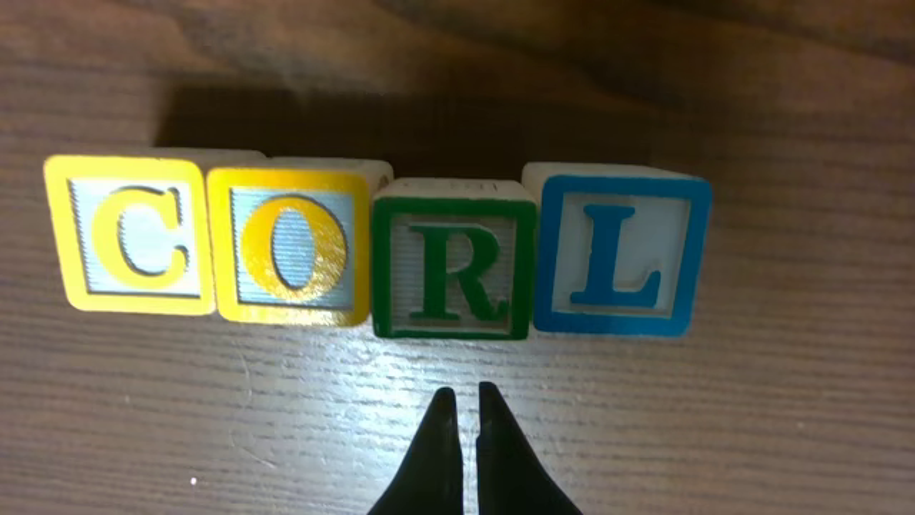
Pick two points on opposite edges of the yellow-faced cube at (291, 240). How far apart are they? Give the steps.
Physical span ~ 2.9 cm
Opposite edges: (213, 238), (369, 243)
Span in pixels = sqrt((369 - 213)**2 + (243 - 238)**2) = 156 px
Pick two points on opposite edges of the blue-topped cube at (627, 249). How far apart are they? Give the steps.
Physical span ~ 3.0 cm
Opposite edges: (538, 246), (702, 253)
Span in pixels = sqrt((702 - 538)**2 + (253 - 246)**2) = 164 px
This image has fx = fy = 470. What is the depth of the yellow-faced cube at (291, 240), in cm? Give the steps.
Distance from the camera = focal length * physical span / span in pixels = 470 * 2.9 / 156 = 8.7 cm
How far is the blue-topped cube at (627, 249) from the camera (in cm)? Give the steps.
Distance from the camera = focal length * physical span / span in pixels = 470 * 3.0 / 164 = 8.6 cm
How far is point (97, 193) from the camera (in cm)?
8.4
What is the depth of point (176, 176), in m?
0.08
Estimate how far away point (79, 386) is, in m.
0.13
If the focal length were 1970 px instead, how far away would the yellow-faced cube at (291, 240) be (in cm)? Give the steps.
Distance from the camera = focal length * physical span / span in pixels = 1970 * 2.9 / 156 = 36.6 cm
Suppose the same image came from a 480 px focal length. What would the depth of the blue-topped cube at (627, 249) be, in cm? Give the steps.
Distance from the camera = focal length * physical span / span in pixels = 480 * 3.0 / 164 = 8.8 cm
